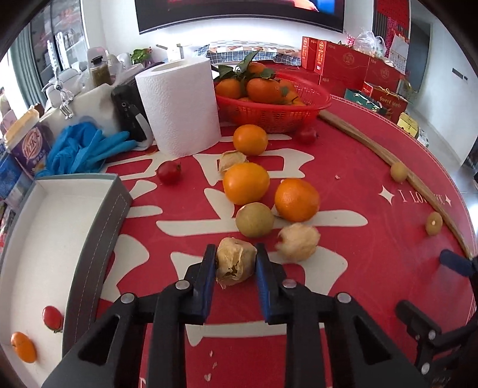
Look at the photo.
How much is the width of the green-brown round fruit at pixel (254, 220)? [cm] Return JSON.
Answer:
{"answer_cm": 2.6}
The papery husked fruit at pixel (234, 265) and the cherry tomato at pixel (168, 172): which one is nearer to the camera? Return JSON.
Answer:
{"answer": "papery husked fruit"}
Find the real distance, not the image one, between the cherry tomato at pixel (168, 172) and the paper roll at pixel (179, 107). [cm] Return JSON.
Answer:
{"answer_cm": 6.4}
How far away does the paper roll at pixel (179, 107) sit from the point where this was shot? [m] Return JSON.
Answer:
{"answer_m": 0.151}
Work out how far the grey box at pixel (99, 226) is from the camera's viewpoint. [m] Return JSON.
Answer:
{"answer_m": 0.112}
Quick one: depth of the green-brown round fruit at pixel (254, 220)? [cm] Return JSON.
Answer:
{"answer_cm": 12.1}
